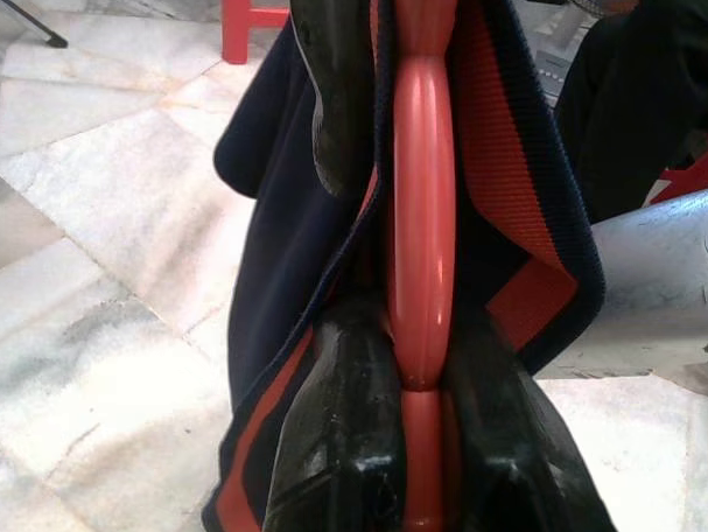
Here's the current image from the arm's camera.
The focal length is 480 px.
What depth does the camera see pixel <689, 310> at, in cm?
19.5 centimetres
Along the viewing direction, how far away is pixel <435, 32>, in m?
0.063 metres
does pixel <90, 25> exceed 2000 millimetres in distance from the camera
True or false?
false
